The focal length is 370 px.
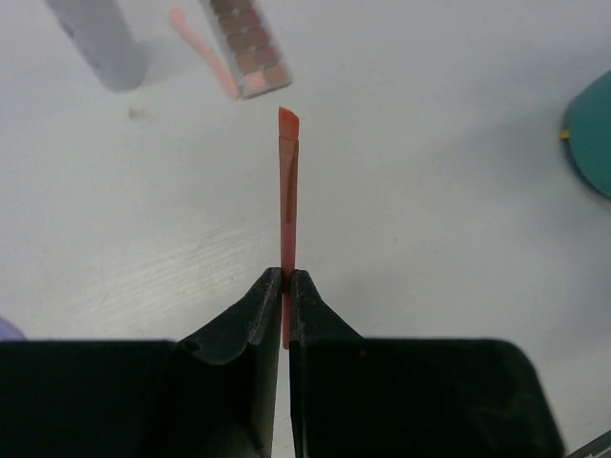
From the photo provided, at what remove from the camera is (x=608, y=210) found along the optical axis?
39.2 centimetres

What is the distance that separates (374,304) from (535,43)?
0.348 metres

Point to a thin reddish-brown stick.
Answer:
(287, 191)

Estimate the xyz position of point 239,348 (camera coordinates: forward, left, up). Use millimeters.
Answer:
(72, 12, -22)

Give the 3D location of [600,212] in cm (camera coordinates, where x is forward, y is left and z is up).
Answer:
(39.0, -31.7, 2.4)

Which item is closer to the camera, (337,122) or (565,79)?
(337,122)

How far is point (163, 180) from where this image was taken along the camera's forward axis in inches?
12.83

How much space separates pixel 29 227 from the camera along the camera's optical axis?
0.993ft

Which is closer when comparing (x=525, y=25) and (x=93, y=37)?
(x=93, y=37)

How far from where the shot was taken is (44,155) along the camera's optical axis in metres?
0.314

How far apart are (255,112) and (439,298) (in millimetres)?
245

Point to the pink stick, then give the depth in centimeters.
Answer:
(212, 62), 34.8 centimeters

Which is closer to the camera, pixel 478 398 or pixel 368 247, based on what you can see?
pixel 478 398

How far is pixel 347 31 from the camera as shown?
0.378 m

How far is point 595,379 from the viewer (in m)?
0.359

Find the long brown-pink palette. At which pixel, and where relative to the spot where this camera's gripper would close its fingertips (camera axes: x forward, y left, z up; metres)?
[250, 48], offset (0.205, 0.043, 0.195)

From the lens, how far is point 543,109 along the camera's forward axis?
0.400 m

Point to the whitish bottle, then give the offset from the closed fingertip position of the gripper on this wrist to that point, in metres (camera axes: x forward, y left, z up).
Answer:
(100, 37), offset (0.117, 0.140, 0.160)

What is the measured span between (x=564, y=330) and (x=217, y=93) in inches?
15.98

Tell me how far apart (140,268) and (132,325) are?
47 millimetres

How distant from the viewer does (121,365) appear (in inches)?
1.28
